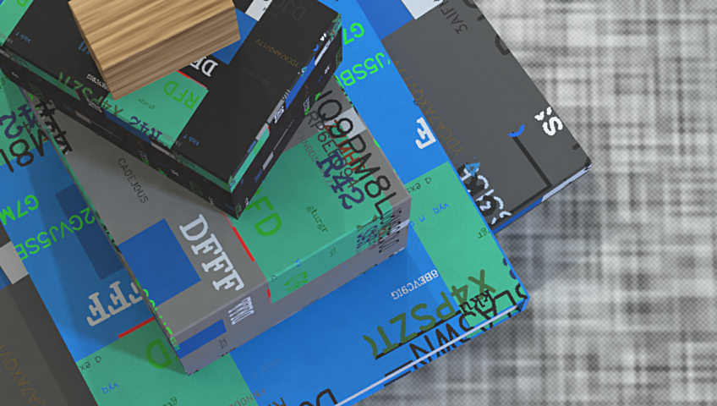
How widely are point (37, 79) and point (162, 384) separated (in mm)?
141

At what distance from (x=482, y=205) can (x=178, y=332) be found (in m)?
0.163

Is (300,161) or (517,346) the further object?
(517,346)

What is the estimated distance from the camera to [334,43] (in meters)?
0.672

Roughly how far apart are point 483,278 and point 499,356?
0.046 metres

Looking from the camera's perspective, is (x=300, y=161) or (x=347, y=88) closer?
(x=300, y=161)

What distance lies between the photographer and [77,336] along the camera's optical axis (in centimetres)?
76.1

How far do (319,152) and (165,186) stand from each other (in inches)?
2.06

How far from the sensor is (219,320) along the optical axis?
0.699 m

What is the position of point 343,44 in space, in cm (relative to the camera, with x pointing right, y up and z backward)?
(-0.6, 6.0, -78.7)

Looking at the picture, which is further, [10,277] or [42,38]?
[10,277]

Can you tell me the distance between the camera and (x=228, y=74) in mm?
651

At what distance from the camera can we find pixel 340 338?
761 mm

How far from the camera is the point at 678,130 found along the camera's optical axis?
0.820m

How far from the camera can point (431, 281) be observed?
766 millimetres

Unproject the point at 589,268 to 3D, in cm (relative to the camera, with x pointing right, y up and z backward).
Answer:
(8.9, -2.5, -80.7)

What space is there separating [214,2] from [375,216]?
106 millimetres

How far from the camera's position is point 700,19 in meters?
0.831

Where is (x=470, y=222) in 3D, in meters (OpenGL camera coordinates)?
(0.041, -0.007, -0.771)

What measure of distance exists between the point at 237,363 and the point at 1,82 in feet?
0.457

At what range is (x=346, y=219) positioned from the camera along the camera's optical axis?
2.265ft
